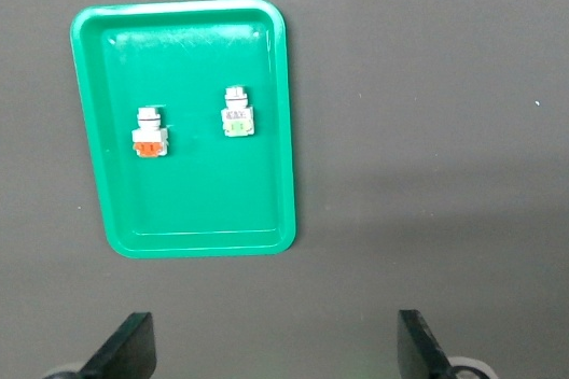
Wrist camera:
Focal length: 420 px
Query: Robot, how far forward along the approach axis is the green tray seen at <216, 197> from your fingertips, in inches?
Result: About 16.7 inches along the axis.
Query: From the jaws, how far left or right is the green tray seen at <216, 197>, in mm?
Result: Around 114 millimetres to the left.
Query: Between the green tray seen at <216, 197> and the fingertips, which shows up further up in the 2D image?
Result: The green tray seen at <216, 197> is further up in the 2D image.
